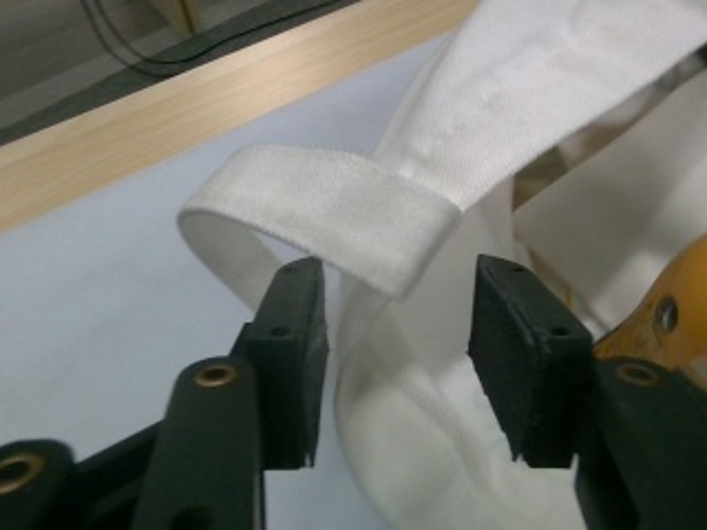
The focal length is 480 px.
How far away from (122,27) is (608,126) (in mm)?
1516

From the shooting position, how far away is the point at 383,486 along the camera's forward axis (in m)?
0.201

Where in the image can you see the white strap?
[328, 204]

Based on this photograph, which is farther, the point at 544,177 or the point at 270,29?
the point at 270,29

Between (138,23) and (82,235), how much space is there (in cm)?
135.9

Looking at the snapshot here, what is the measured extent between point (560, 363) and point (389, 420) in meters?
0.148

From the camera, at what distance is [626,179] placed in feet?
0.676

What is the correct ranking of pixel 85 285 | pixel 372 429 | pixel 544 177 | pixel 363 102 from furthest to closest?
pixel 363 102, pixel 85 285, pixel 544 177, pixel 372 429

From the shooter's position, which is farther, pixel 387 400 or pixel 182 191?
pixel 182 191

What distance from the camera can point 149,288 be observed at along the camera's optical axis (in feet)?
0.867

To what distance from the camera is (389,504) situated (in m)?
0.199

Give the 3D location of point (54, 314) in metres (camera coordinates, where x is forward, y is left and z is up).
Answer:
(0.257, 0.162, -0.027)

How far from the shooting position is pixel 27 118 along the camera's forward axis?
3.993ft

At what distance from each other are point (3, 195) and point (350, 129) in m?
0.243

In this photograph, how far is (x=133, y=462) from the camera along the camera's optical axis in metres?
0.066

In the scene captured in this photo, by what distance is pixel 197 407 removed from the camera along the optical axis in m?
0.064

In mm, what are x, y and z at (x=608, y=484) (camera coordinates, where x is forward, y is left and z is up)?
(66, -35, -31)

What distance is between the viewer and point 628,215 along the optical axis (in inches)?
8.21
